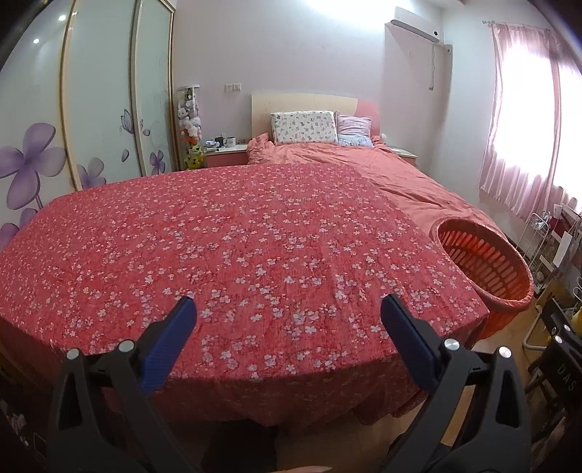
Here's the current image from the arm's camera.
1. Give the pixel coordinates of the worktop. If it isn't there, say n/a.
(218, 237)
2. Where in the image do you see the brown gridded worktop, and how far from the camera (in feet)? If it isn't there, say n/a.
n/a
